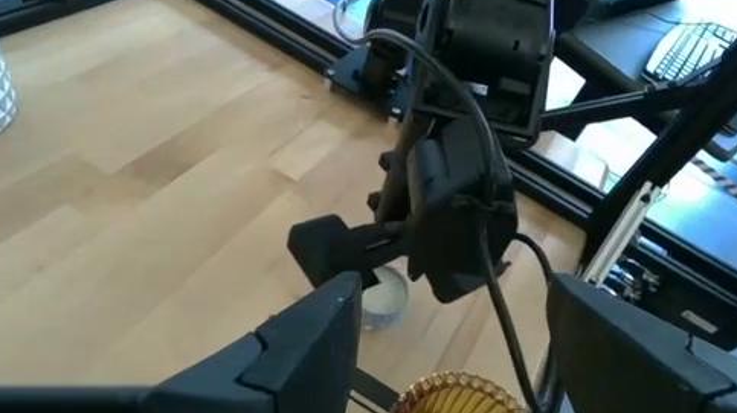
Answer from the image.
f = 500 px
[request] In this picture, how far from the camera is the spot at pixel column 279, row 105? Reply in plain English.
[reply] From the lens, the spot at pixel column 279, row 105 is about 65.3 centimetres away.
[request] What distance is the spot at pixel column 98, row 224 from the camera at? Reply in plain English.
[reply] The spot at pixel column 98, row 224 is at a depth of 48.1 centimetres.
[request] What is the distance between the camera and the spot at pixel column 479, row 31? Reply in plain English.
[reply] As far as I can tell, the spot at pixel column 479, row 31 is 27.3 centimetres from the camera.
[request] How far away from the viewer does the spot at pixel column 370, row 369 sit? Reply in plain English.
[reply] The distance from the camera to the spot at pixel column 370, row 369 is 44.7 centimetres.
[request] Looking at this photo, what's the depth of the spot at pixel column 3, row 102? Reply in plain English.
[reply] The photo places the spot at pixel column 3, row 102 at a depth of 51.1 centimetres.
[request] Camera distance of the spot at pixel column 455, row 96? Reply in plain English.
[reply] The range from the camera to the spot at pixel column 455, row 96 is 28.6 centimetres.
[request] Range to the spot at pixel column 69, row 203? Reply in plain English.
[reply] The z-distance from the camera to the spot at pixel column 69, row 203 is 48.8 centimetres.
